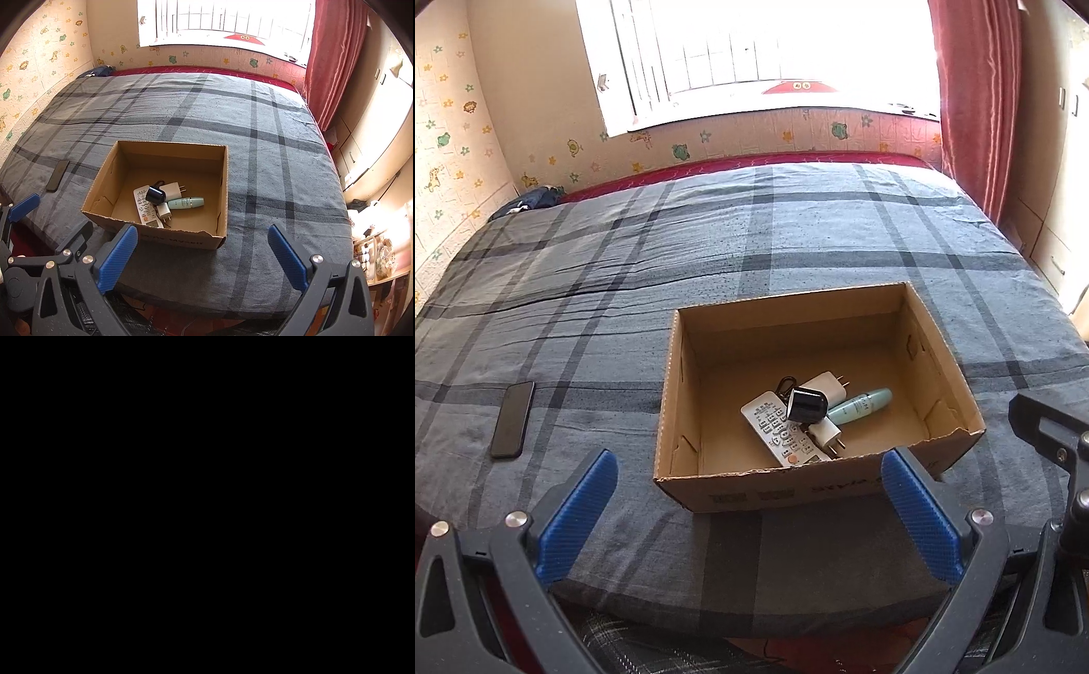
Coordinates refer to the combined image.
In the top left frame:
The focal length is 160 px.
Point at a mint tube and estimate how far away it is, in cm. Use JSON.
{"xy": [186, 203], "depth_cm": 37.6}
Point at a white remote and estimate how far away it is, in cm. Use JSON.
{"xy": [143, 210], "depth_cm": 36.7}
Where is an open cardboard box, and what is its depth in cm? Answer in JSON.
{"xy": [224, 186], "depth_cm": 30.9}
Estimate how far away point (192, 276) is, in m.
0.30
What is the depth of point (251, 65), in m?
1.04
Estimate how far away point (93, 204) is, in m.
0.30
